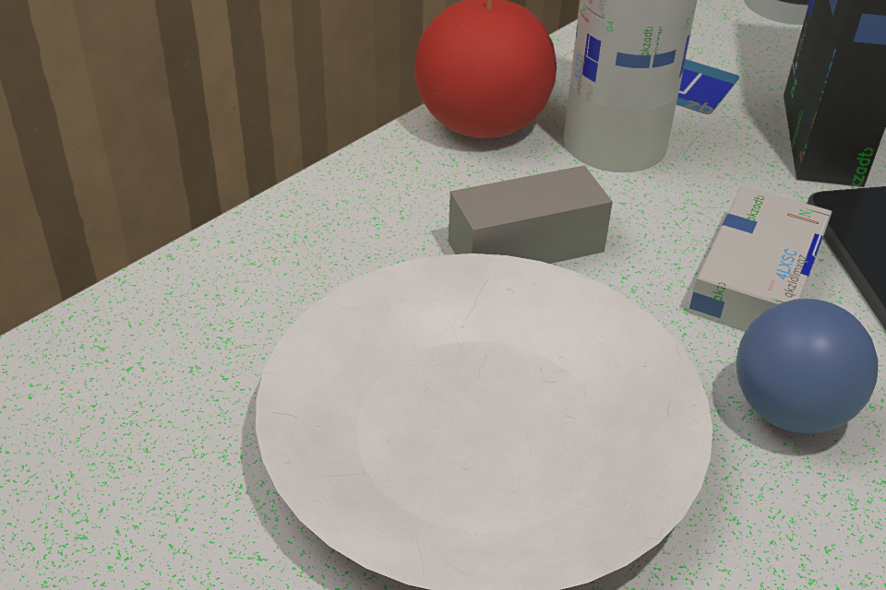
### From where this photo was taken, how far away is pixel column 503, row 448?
about 17.7 in

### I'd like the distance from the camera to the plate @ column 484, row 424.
about 18.0 in

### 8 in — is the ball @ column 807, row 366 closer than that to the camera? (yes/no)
no

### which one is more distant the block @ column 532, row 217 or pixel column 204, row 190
pixel column 204, row 190

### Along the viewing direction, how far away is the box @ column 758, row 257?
about 20.3 in

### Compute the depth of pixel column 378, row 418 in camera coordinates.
about 18.1 in

